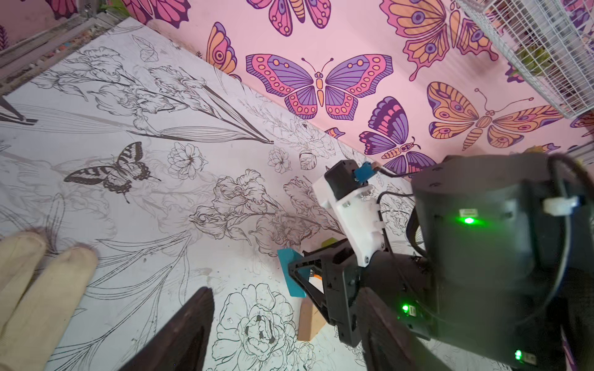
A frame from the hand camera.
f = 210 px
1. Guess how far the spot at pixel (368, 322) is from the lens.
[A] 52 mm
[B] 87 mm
[B]
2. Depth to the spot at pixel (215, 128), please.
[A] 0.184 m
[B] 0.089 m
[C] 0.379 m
[C]
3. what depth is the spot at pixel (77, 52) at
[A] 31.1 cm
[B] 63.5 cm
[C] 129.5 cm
[A]
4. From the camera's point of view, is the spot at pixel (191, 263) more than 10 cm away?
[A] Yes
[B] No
[A]
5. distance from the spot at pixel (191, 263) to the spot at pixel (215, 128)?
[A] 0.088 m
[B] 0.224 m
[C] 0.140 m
[B]
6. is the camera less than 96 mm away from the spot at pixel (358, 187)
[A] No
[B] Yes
[A]
